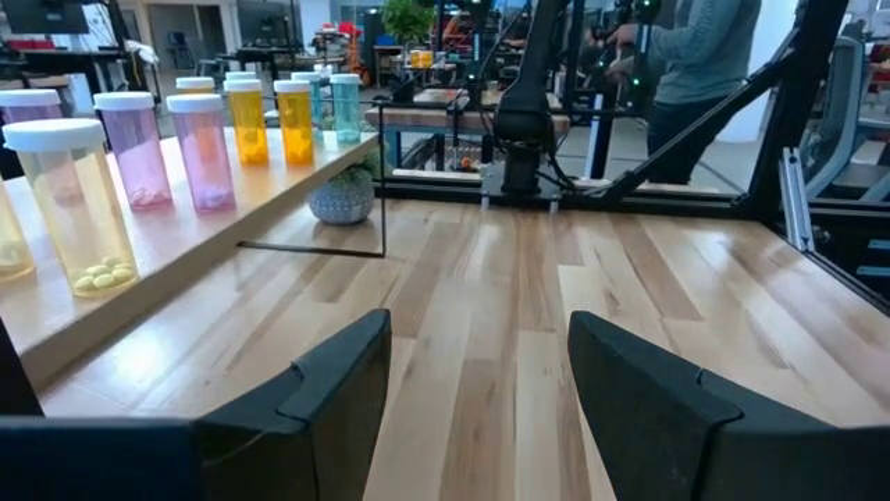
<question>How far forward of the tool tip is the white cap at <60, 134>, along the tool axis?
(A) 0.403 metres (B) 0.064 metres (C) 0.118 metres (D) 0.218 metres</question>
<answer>B</answer>
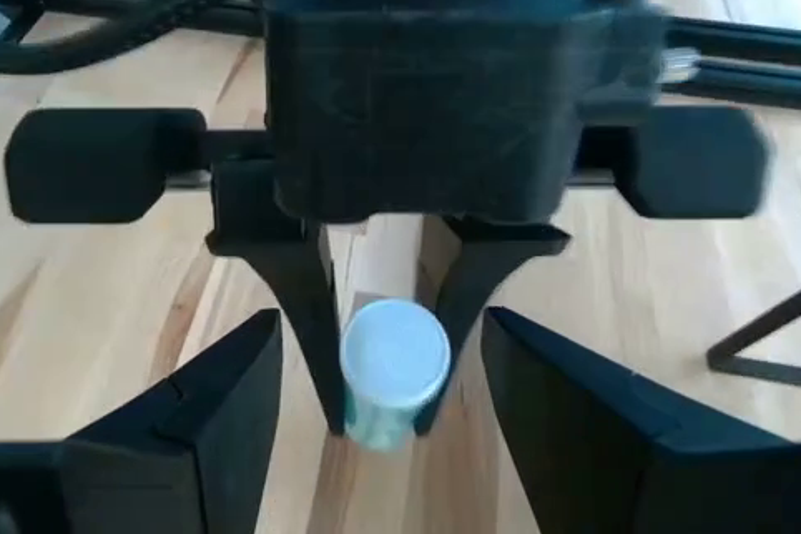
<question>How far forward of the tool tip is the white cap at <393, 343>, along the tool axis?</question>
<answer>0.014 metres</answer>
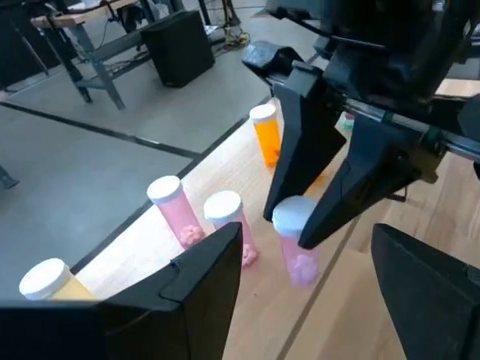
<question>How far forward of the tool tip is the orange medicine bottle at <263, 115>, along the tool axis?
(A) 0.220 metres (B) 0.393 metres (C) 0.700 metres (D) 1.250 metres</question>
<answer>A</answer>
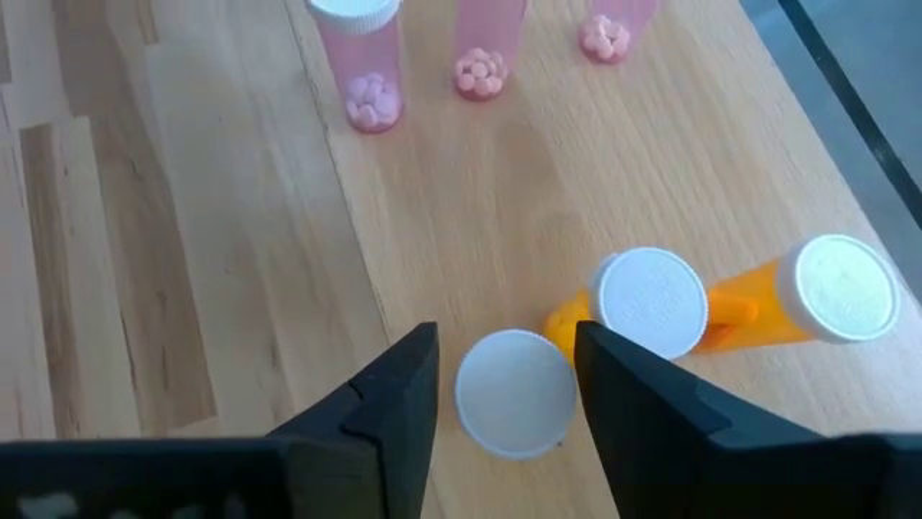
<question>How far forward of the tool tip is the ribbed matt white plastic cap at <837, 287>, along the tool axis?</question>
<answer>0.006 metres</answer>
